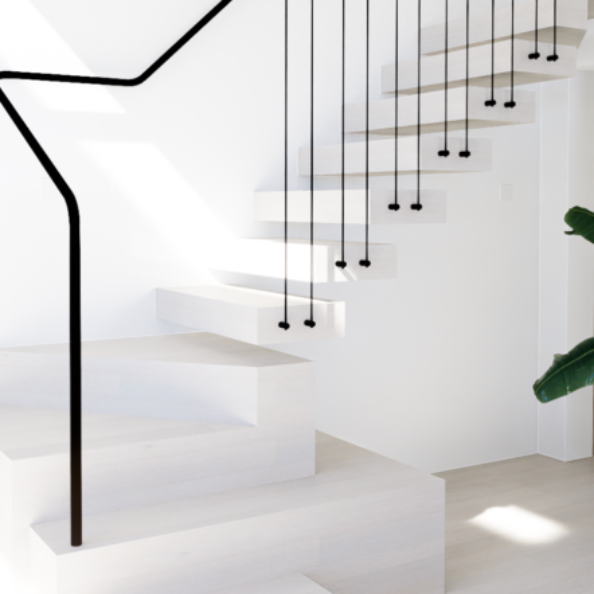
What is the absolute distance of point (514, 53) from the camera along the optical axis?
3.23 meters

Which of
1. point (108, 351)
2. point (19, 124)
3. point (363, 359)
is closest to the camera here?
point (19, 124)

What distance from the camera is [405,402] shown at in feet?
13.7

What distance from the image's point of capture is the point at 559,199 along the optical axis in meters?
4.52

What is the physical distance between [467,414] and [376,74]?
169 cm

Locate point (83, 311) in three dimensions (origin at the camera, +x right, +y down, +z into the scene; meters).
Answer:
(-0.83, 0.05, 3.39)

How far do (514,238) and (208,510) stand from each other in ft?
8.09

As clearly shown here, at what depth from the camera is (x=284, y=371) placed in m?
2.92

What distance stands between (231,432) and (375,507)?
0.50 metres

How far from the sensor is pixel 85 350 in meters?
3.18

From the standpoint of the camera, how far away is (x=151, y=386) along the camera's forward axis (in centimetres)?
301

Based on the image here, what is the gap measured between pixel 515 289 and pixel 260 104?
1.70 metres

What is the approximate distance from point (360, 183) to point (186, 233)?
761 mm

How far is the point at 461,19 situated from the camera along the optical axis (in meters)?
3.99

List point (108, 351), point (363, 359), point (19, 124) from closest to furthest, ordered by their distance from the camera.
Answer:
1. point (19, 124)
2. point (108, 351)
3. point (363, 359)

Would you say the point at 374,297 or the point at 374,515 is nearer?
the point at 374,515

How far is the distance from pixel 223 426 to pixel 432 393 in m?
1.60

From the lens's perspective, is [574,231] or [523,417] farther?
[523,417]

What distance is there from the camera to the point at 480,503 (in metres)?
3.90

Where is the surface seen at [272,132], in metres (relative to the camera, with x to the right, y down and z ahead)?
(-0.11, -0.70, 3.73)

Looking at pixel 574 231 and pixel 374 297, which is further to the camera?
pixel 374 297

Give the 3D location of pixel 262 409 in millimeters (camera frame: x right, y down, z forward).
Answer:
(-115, 357, 2898)

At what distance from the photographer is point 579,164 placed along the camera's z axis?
4480mm
